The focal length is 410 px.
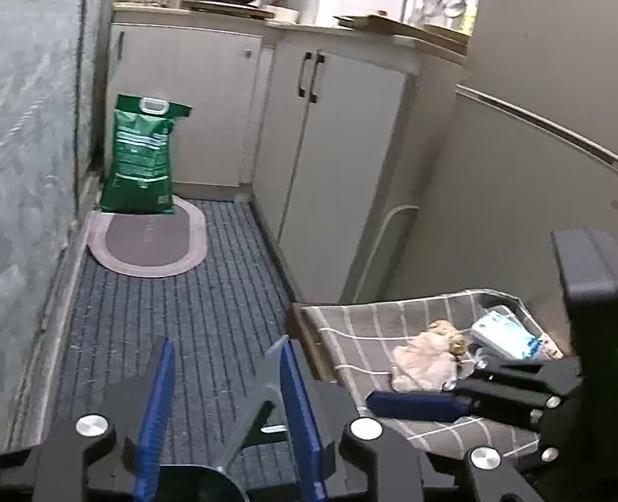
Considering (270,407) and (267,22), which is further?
(267,22)

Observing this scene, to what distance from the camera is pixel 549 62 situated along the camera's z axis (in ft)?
1.45

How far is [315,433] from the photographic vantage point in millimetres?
79

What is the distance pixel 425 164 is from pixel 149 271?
2.643ft

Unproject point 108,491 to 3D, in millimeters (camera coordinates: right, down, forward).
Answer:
(-34, 45, 59)

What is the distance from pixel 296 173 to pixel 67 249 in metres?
0.66

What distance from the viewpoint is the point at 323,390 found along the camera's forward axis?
0.311ft

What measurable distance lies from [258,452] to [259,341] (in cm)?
32.2

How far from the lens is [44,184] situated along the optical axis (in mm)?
645

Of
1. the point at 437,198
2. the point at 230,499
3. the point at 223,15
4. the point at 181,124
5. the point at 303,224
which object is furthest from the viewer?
the point at 181,124

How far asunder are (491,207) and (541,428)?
0.46 metres

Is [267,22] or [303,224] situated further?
[267,22]

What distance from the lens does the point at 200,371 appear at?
2.802 ft

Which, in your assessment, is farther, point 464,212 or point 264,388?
point 464,212

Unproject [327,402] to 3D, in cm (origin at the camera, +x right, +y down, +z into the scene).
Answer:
(0.5, 3.5, 9.0)

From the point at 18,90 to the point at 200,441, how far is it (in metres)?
0.69

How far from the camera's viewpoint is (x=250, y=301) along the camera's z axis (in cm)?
112.3

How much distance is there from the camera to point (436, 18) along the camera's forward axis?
4.135 ft

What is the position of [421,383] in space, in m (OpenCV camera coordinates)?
(0.097, 0.109, 0.323)

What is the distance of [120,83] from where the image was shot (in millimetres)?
1245

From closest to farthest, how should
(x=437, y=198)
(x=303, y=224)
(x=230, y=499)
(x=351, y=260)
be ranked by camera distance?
(x=230, y=499)
(x=437, y=198)
(x=351, y=260)
(x=303, y=224)

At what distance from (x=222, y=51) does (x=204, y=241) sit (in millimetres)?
684

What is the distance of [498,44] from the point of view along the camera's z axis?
53.0 cm
